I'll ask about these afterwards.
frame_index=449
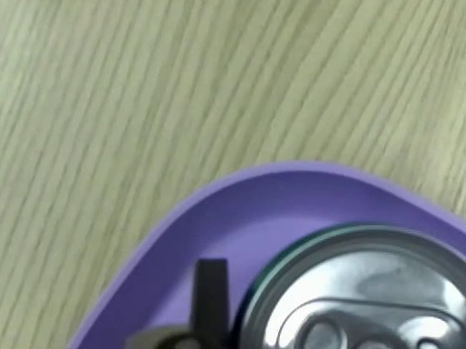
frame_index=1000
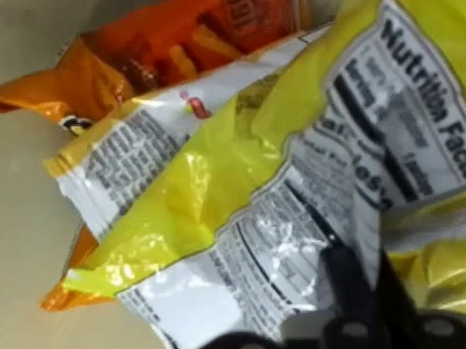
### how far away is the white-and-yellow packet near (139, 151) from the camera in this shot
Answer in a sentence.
The depth is 20.0 cm.

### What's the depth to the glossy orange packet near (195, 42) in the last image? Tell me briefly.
About 22.4 cm.

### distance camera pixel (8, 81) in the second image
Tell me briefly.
Roughly 23.0 cm from the viewpoint.

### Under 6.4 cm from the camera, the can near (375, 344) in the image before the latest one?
No.

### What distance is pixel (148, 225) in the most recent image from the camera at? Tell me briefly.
Approximately 18.4 cm.

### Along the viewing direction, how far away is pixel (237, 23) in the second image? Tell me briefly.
Estimated at 22.9 cm.

